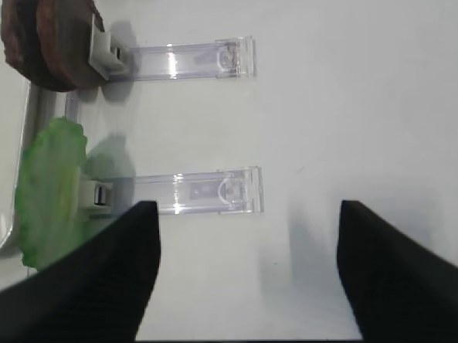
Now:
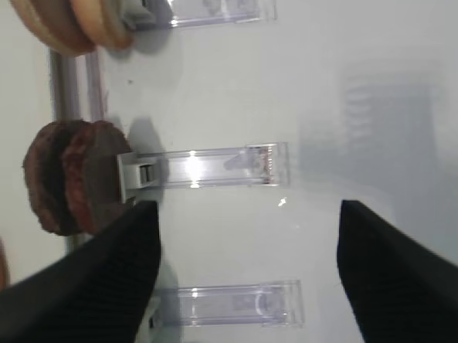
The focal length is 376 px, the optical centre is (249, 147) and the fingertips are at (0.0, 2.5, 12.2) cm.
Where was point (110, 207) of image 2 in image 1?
[75, 54]
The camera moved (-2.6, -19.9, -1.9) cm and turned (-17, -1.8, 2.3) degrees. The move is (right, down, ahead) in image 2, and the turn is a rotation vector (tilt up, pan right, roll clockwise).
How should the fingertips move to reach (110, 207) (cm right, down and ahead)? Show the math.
Same point in image 1: (75, 54)
Lens distortion: small
Without the rotation = (75, 54) rotated by (17, 1.8, -2.3) degrees = (62, -67)
Shift in y = -67 - 207 = -274 px
Pixels from centre = -67 - 147 = -214 px
Depth = (focal length * move down - pixels from centre * move ahead) / shift = (376 * (-19.9) - (-214) * (-1.9)) / (-274) = (-7482.4 - 406.6) / (-274) = -7889 / (-274) = 28.8 cm
Right of the camera = (x - centre x) * depth / focal length = (110 - 249) * 28.8 / 376 = -10.6 cm
Down from the camera = (y - centre y) * depth / focal length = (207 - 147) * 28.8 / 376 = 4.6 cm
Offset = (right, down, depth) - fingertips = (-10.6, 4.6, 28.8) - (0.0, 2.5, 12.2) = (-10.6, 2.1, 16.6) cm
Between the fingers? no
